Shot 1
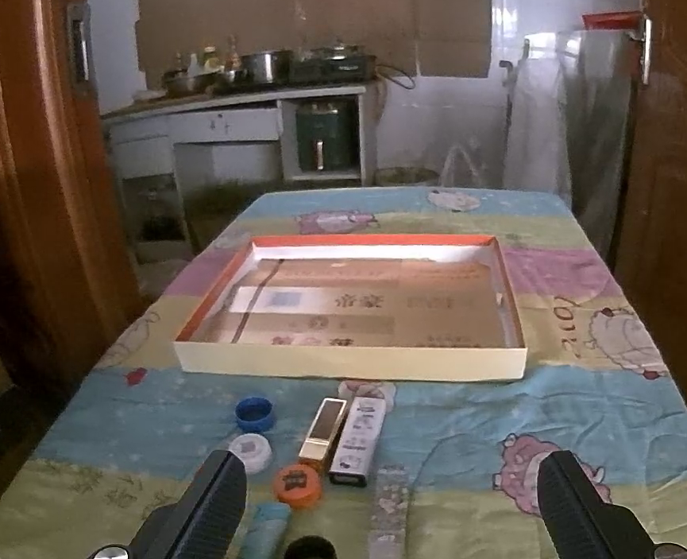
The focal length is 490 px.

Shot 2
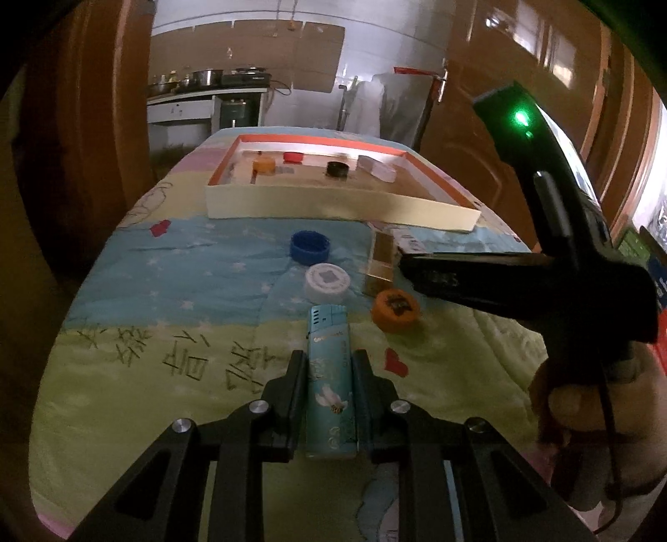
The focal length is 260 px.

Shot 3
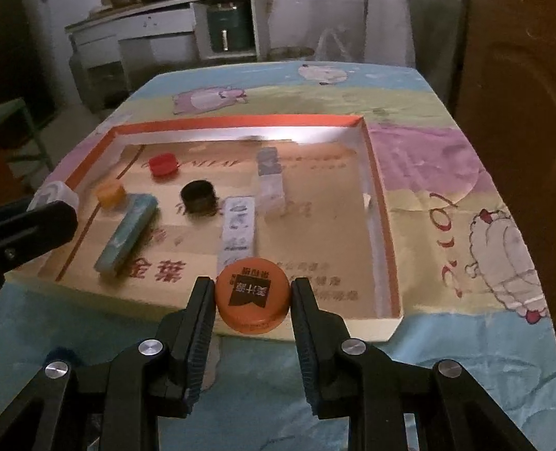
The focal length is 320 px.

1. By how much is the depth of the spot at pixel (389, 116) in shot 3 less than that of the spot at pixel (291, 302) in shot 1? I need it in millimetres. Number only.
124
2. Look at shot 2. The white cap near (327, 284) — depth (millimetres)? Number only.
159
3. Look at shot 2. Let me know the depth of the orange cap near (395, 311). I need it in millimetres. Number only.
152
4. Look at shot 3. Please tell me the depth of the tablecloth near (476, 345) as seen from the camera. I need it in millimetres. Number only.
170
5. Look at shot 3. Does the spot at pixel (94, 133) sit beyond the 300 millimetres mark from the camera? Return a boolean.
true
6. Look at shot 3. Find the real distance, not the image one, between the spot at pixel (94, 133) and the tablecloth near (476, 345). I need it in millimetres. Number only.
521
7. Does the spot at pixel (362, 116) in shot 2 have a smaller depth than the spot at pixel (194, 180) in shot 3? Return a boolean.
false
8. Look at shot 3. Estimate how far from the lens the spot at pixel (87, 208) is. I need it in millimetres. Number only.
279
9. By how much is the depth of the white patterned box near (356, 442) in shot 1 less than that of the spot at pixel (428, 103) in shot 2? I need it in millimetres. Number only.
638
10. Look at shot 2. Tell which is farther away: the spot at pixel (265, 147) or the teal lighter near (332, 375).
spot at pixel (265, 147)
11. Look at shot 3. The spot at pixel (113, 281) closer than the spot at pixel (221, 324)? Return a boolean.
false
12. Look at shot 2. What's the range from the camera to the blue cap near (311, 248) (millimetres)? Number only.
192
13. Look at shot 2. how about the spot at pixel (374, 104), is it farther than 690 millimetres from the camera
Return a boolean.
true
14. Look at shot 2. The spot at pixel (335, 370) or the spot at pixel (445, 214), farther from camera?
spot at pixel (445, 214)
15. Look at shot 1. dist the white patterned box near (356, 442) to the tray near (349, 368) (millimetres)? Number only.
80
